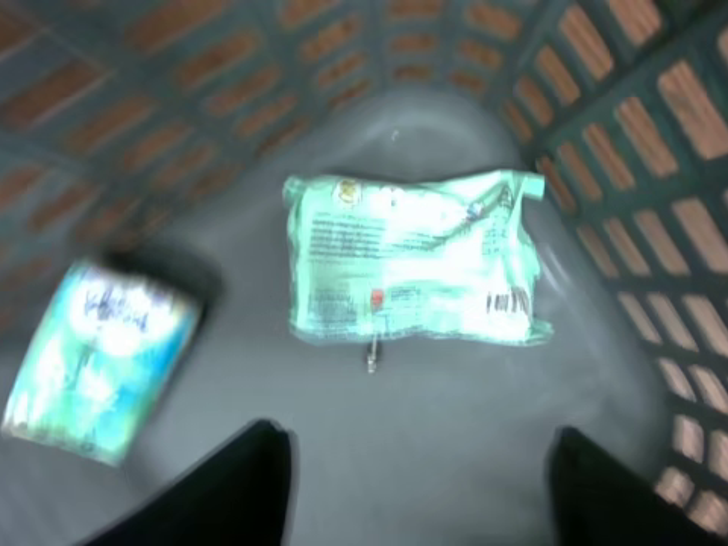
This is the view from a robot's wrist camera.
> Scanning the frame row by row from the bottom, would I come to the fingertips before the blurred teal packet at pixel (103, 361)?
Yes.
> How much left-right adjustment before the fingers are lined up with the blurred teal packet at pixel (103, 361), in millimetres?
130 millimetres to the left to line up with the blurred teal packet at pixel (103, 361).
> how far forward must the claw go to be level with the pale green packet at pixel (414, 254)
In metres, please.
Roughly 0.127 metres.
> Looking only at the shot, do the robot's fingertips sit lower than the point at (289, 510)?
No.
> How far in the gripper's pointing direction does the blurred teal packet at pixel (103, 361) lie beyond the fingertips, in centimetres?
9.6 centimetres along the approach axis.
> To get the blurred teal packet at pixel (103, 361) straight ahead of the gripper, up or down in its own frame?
In gripper coordinates, the vertical direction toward the blurred teal packet at pixel (103, 361) is down.
